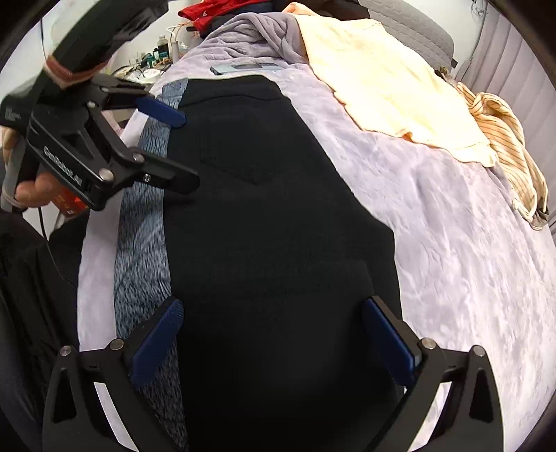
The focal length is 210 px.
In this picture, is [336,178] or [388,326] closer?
[388,326]

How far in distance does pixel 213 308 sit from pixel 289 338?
0.150 ft

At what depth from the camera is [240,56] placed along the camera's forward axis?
14.23 inches

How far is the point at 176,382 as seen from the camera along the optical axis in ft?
0.30

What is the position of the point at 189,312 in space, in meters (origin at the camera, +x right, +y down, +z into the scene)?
(-0.047, 0.043, 0.109)

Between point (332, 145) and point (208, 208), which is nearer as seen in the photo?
point (208, 208)

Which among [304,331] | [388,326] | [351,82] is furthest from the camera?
[351,82]

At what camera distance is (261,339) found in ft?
0.35

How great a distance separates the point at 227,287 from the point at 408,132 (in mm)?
336

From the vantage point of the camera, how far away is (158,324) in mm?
80

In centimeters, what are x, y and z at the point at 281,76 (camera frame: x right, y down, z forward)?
(1.6, -28.4, 30.0)

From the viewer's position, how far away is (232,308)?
11.3 centimetres

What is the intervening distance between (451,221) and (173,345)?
28.8 centimetres

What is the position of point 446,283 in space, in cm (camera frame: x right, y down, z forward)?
(16.3, 4.4, 14.6)

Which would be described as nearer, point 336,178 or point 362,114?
point 336,178

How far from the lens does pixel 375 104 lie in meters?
0.28

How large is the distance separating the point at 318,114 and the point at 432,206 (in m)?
0.19

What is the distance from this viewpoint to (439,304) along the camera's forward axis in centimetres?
13.6

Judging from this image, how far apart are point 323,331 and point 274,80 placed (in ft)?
1.19

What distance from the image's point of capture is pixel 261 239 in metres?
0.13

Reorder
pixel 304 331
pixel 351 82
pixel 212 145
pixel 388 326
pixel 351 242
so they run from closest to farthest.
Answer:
pixel 388 326 → pixel 304 331 → pixel 351 242 → pixel 212 145 → pixel 351 82

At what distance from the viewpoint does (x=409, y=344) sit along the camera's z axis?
0.215ft

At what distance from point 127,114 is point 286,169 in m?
0.86
